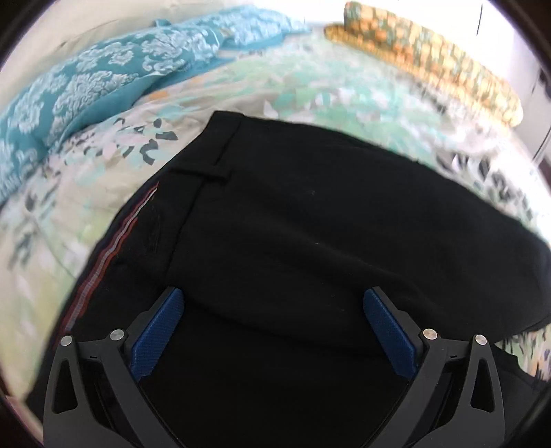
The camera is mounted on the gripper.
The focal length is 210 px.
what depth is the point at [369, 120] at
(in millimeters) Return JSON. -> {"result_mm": 242}
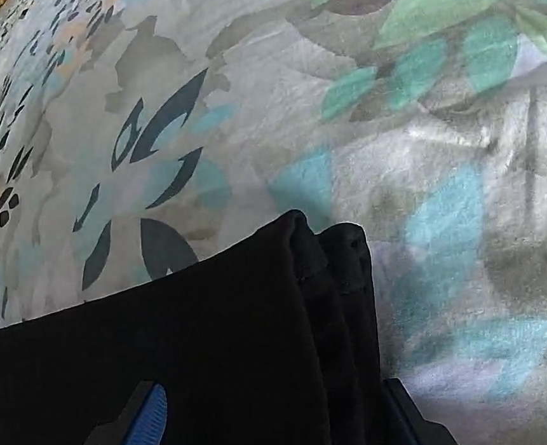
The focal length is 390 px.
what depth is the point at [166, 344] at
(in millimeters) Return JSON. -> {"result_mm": 132}
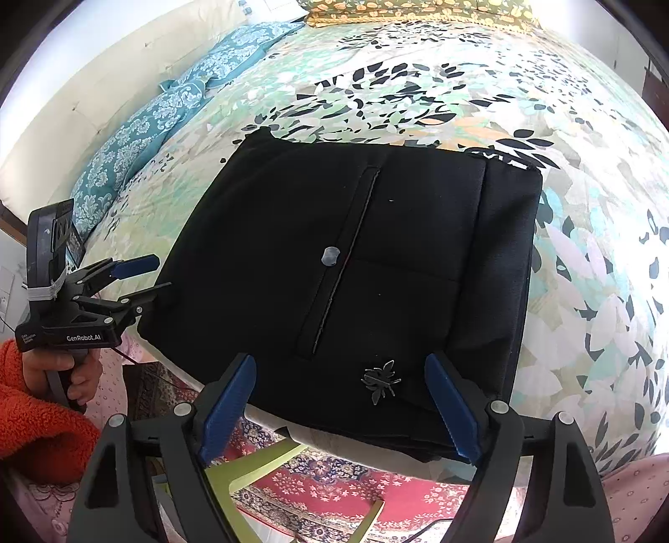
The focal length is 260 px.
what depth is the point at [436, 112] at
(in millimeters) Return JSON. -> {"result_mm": 265}
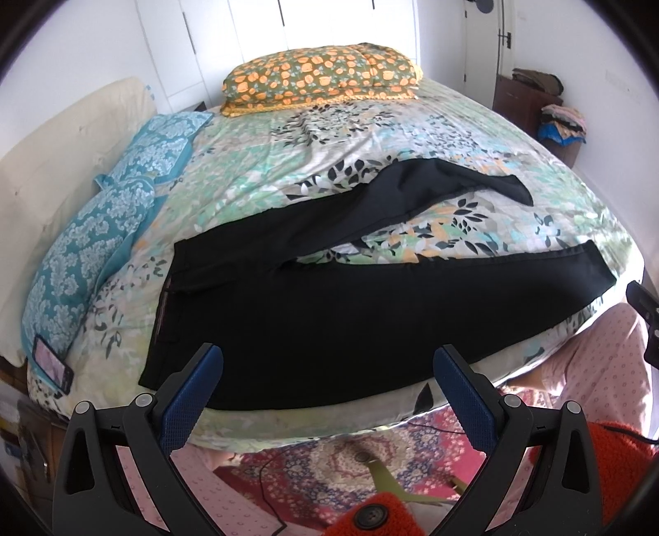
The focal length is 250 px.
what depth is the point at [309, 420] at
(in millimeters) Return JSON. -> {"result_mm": 289}
